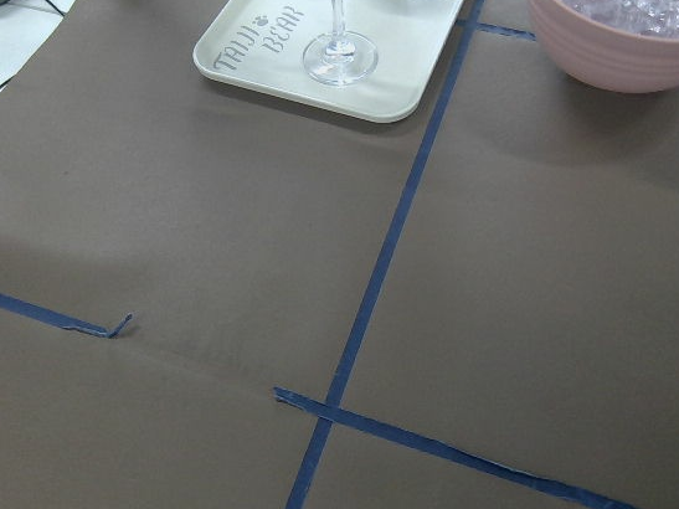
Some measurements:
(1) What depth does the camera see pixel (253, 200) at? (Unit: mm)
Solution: 471 millimetres
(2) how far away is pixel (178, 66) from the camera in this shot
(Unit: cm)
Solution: 55.6 centimetres
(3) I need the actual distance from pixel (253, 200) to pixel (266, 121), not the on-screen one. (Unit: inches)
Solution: 3.4 inches
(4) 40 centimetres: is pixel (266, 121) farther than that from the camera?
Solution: Yes
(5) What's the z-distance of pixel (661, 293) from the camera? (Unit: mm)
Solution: 407 millimetres
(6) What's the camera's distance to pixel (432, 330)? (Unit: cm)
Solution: 40.4 centimetres
